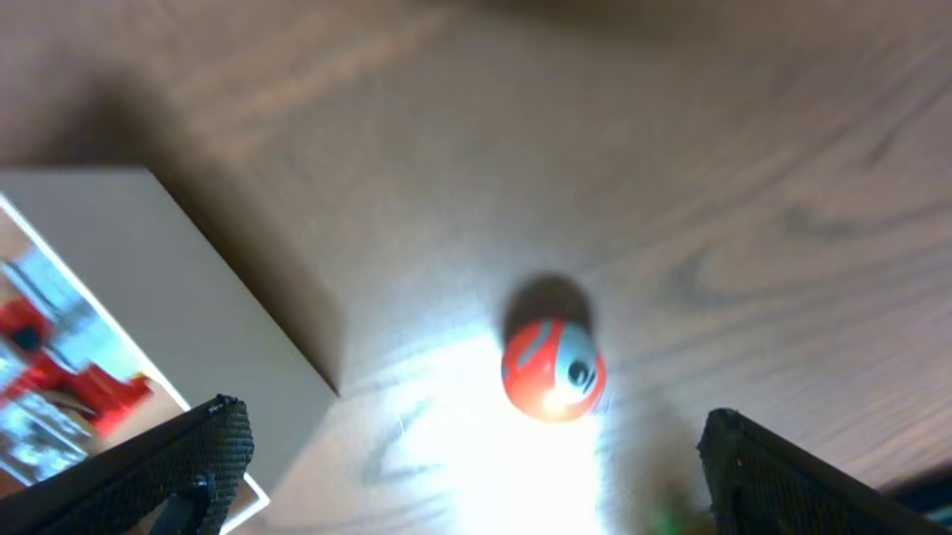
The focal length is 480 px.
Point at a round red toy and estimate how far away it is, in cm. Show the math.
Pixel: (554, 364)
Endpoints: (502, 370), (604, 370)
Span in pixels = 604 - 502 = 102 px
Physical span ~ 5.5 cm
Depth = focal length * physical span / span in pixels = 480 * 5.5 / 102 = 25.9 cm
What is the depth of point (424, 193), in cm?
29.0
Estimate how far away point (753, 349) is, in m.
0.298
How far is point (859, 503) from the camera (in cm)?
6.0
